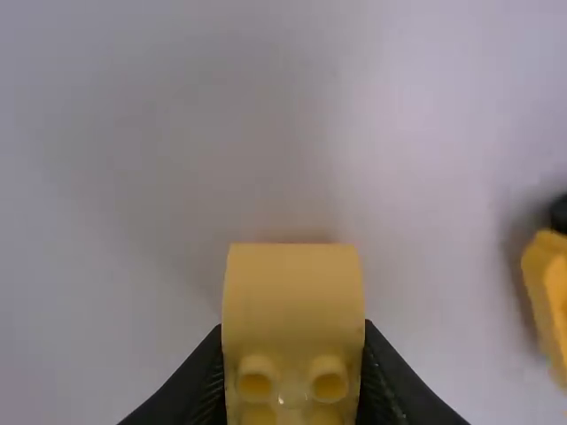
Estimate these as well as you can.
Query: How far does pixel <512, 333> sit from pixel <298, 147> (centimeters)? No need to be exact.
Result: Straight-line distance, pixel <298, 147> to pixel <512, 333>: 9 cm.
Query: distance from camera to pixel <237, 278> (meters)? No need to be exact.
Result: Measured from the camera, pixel <237, 278> is 0.08 m away.
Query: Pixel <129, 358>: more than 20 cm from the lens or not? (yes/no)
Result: No.
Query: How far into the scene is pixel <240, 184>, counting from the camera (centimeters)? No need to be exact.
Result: Seen from the camera, pixel <240, 184> lies at a depth of 10 cm.
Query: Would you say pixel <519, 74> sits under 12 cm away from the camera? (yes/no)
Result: Yes.
